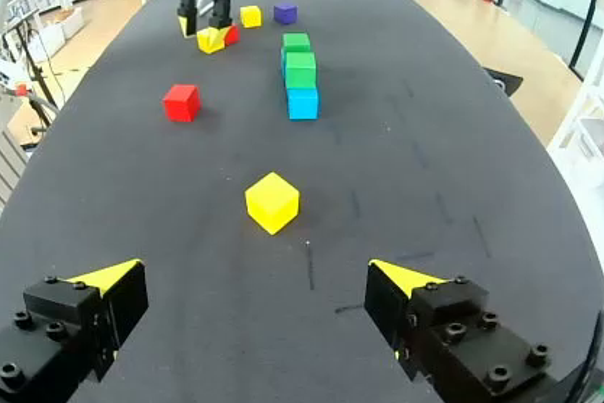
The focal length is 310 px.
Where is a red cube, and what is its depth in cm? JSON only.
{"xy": [181, 102], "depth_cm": 32.0}
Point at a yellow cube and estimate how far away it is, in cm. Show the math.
Position in the image: (273, 200)
Opposite edges: (255, 184), (291, 220)
Apparent span = sqrt((291 - 255)^2 + (220 - 184)^2) = 51 px
Real span: about 4.0 cm
Distance = focal length * real span / apparent span = 310 * 4.0 / 51 = 24.3 cm
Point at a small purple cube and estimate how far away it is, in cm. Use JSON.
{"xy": [284, 12], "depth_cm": 49.5}
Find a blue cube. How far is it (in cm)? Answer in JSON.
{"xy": [302, 99], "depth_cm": 31.5}
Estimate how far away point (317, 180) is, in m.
0.273
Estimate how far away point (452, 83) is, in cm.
36.9
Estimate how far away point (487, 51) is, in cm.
199.2
